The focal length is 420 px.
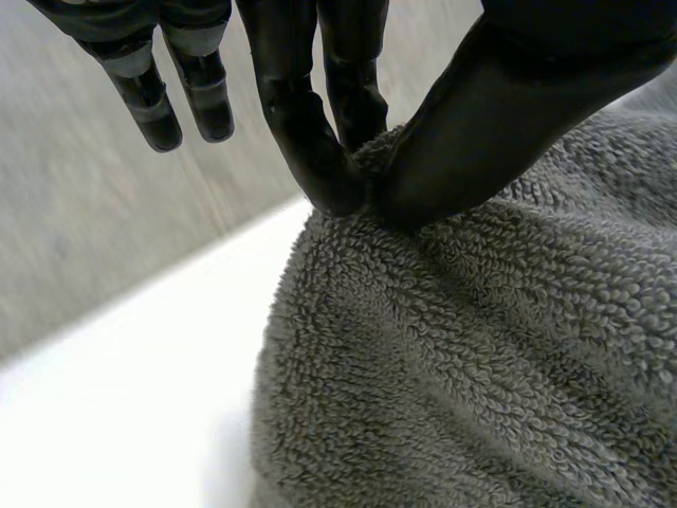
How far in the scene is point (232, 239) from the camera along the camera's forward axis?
653 mm

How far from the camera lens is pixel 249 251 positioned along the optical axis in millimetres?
573

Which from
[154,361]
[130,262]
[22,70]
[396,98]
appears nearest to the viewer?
[154,361]

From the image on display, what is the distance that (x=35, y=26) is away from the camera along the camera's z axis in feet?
1.639

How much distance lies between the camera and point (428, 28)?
2.774 ft

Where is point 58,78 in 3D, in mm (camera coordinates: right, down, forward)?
(-355, -226, 520)

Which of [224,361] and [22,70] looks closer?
[224,361]

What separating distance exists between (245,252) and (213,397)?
0.955 feet

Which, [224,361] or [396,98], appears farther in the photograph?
[396,98]

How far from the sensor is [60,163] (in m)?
0.537

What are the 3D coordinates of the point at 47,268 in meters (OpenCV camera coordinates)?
(-0.390, 0.014, 0.549)

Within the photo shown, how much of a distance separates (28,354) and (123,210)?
0.224m

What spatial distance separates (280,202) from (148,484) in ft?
1.735

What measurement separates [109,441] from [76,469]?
25 mm

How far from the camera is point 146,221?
60.9 cm

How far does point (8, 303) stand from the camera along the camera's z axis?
0.532 meters

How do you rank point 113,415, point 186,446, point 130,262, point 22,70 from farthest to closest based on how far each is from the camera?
point 130,262
point 22,70
point 113,415
point 186,446

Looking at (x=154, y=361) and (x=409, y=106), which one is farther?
(x=409, y=106)

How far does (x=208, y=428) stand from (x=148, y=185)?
43.4 cm

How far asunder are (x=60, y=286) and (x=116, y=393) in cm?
28.3

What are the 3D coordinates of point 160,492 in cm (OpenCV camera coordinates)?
(-10.7, 14.0, 24.5)

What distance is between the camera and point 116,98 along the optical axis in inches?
22.05

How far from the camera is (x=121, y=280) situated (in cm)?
60.4
